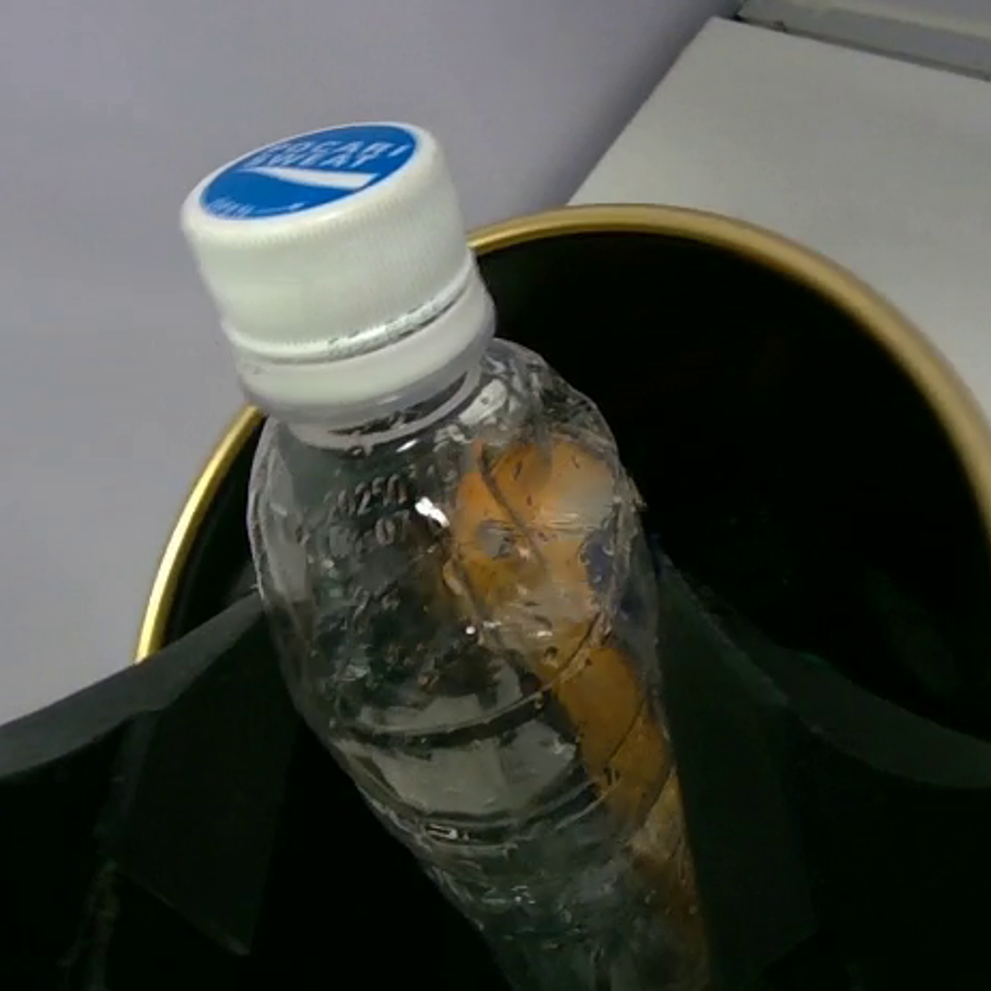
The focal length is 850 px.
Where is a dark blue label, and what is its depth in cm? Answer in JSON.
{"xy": [317, 168], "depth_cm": 9.5}
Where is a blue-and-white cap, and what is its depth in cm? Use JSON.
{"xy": [326, 236], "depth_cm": 8.7}
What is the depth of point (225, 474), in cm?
25.2
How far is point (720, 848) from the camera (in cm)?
10.7
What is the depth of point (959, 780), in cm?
6.2
